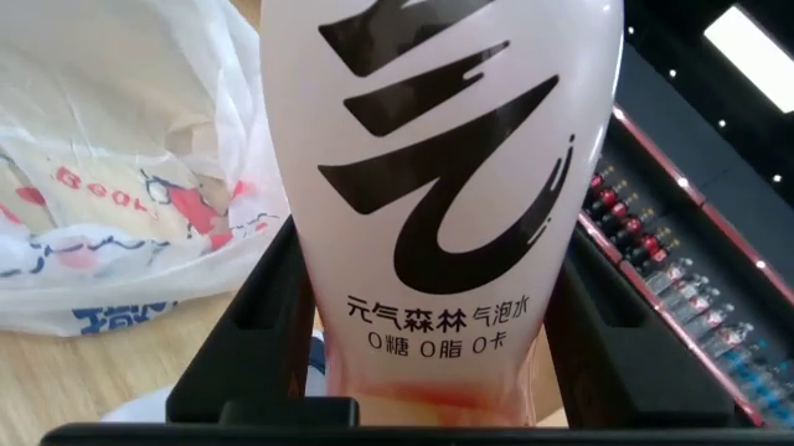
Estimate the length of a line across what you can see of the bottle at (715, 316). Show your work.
Real size ≈ 21.5 cm
Edges: (688, 334), (733, 306)
Apparent size = sqrt((733 - 688)^2 + (334 - 306)^2) = 53 px
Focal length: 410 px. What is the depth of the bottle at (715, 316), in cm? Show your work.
Distance = focal length * real size / apparent size = 410 * 21.5 / 53 = 166.3 cm
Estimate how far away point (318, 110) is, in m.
0.06
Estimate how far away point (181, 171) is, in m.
0.34
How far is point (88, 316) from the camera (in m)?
0.19
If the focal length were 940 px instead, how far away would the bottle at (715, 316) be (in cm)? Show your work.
Distance = focal length * real size / apparent size = 940 * 21.5 / 53 = 381.3 cm
